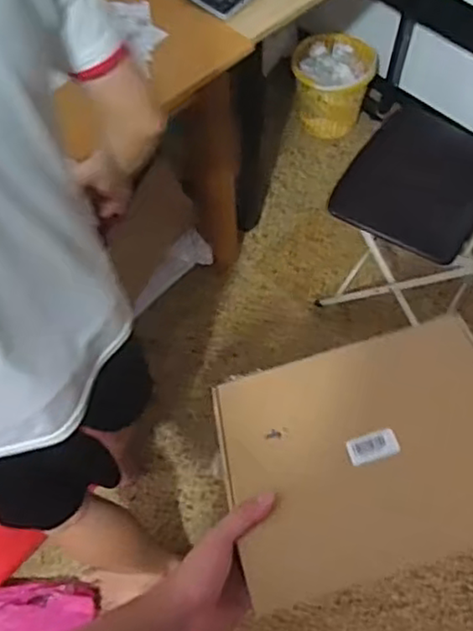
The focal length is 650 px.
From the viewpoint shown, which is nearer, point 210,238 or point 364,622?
point 364,622

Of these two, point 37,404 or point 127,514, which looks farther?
point 127,514

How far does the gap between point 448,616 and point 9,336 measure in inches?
46.22

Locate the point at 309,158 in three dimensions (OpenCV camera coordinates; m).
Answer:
(0.231, -0.495, 2.041)

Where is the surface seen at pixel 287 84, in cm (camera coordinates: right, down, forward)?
(16.7, -74.7, 210.3)

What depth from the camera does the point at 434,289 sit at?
1779 millimetres

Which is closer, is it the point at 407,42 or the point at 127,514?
the point at 127,514

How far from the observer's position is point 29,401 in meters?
0.786

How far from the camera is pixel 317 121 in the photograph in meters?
2.007

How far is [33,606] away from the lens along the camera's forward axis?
55.16 inches

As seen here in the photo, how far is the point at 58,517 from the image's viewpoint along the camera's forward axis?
1.099 metres

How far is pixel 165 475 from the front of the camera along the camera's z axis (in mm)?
1594

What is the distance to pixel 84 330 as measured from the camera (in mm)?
822

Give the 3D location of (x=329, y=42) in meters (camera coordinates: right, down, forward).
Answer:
(0.289, -0.846, 2.003)

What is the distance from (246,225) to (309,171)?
0.286 metres

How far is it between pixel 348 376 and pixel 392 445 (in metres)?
0.137

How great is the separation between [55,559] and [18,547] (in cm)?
10.0

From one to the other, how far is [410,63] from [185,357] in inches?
43.00

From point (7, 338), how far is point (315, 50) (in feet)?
5.219

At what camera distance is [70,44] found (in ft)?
2.206

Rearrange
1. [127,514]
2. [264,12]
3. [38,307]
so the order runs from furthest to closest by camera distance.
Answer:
[127,514] > [264,12] > [38,307]

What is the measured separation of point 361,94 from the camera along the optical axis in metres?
1.971

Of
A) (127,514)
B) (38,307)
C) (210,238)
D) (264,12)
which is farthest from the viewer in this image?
(210,238)
